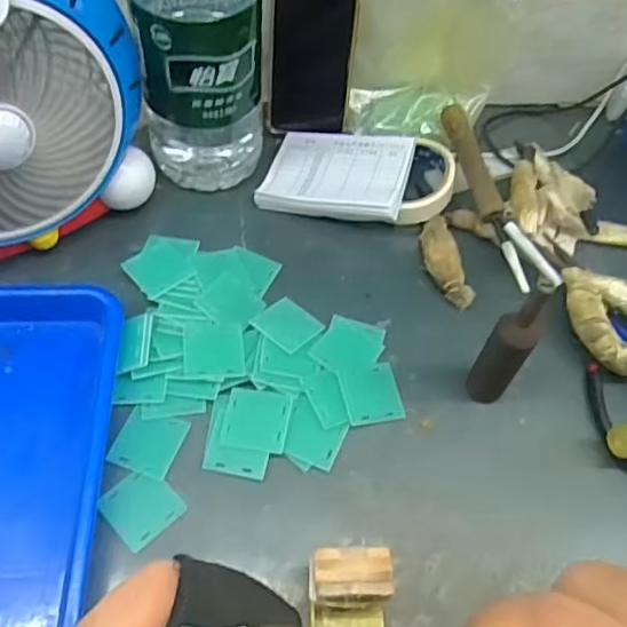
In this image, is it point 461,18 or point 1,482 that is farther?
point 461,18

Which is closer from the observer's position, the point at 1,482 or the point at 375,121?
the point at 1,482

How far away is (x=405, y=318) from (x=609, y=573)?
1.170ft

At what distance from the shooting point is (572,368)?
516 millimetres

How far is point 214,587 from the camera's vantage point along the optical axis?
0.16m

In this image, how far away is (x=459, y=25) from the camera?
60.2 cm

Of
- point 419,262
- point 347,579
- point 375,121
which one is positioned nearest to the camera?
point 347,579

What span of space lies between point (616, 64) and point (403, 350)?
1.267 feet

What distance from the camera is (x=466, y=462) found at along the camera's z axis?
476 millimetres

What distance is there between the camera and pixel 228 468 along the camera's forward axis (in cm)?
45.8

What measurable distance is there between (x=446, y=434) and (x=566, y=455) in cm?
9.3

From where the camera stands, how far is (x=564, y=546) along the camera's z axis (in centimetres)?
44.9

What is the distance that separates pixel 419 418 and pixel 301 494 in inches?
4.28

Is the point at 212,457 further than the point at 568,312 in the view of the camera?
No

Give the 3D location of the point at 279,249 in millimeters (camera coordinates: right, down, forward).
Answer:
(-30, -57, 578)

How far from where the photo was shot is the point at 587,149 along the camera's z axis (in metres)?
0.67

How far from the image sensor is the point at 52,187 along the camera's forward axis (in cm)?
51.2

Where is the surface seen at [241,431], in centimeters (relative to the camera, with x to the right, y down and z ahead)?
(-5.2, 8.7, 47.0)

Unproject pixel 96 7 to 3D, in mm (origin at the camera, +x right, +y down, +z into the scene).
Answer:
(-155, -218, 457)

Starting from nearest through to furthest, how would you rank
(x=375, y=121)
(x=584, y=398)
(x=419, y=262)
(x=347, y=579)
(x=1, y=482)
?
(x=347, y=579) < (x=1, y=482) < (x=584, y=398) < (x=419, y=262) < (x=375, y=121)

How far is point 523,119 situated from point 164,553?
55.6 centimetres

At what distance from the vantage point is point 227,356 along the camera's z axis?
1.616 feet

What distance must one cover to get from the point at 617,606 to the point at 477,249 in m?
0.43
